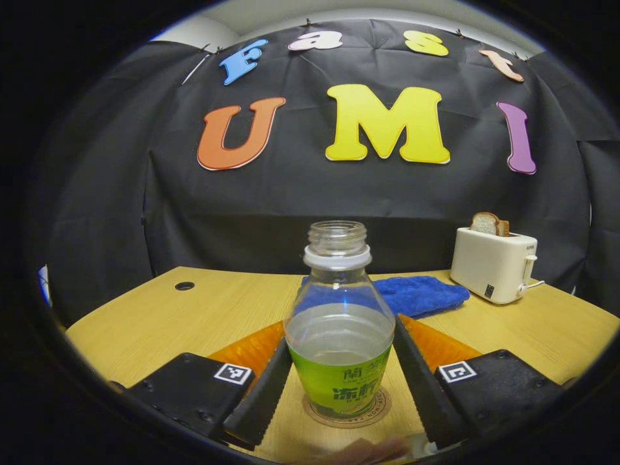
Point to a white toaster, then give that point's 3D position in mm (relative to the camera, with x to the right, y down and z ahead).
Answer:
(494, 263), at (354, 69, 278)

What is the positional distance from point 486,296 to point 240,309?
495 millimetres

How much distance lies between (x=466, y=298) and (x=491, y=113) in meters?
0.672

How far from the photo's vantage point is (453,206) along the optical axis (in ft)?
1.455

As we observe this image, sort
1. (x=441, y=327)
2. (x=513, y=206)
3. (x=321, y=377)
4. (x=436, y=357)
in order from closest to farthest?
(x=436, y=357), (x=321, y=377), (x=441, y=327), (x=513, y=206)

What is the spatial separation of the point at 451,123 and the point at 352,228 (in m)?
0.599

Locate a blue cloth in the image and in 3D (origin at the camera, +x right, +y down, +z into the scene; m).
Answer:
[420, 293], at (0.200, 0.129, 0.324)

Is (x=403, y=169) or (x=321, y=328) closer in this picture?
(x=321, y=328)

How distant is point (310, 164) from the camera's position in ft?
1.615

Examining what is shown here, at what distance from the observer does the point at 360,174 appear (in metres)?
0.474

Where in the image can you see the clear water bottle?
(339,336)

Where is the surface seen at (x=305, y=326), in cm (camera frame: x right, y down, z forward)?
(-0.4, 5.8, 10.2)

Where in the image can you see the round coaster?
(377, 409)

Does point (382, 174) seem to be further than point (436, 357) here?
Yes

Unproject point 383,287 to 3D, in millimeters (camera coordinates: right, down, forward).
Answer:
(143, 124, 377)

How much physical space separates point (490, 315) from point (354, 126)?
0.577 meters

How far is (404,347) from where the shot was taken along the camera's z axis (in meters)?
0.099

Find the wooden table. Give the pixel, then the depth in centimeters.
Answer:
[188,316], 30.2 centimeters

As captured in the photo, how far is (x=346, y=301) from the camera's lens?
0.332ft

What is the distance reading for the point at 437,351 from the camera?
0.079 m

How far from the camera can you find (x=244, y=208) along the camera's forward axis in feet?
1.746

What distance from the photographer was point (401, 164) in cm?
45.6
